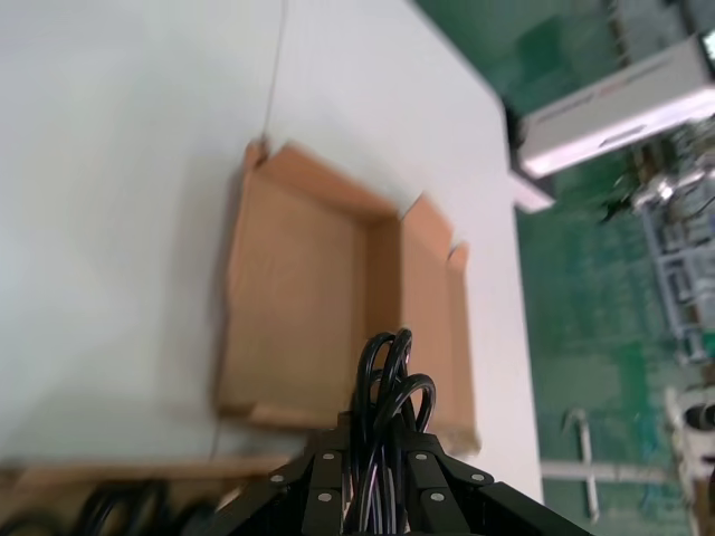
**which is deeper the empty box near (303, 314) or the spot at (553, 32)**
The spot at (553, 32)

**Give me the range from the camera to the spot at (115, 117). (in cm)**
35.8 cm

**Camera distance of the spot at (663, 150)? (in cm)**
421.0 cm

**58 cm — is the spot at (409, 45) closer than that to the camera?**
No

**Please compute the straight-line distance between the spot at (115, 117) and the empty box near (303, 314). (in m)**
0.237 m

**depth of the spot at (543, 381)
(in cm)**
243.0 cm

